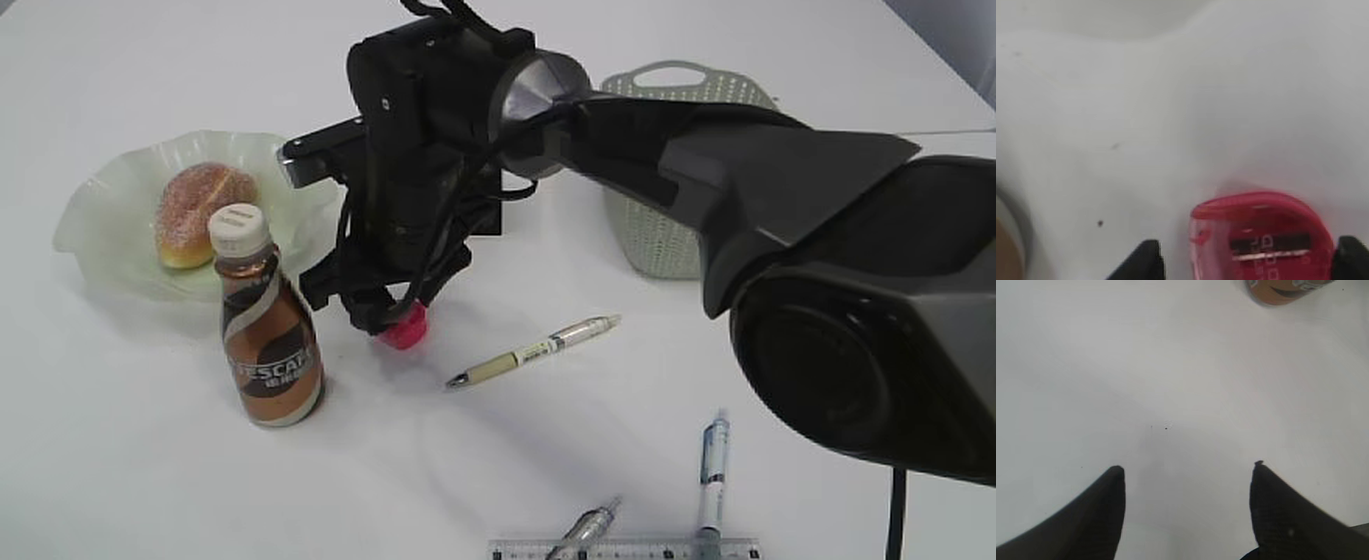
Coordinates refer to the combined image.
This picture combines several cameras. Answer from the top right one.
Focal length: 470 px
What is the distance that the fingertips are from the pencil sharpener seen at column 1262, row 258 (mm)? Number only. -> 8
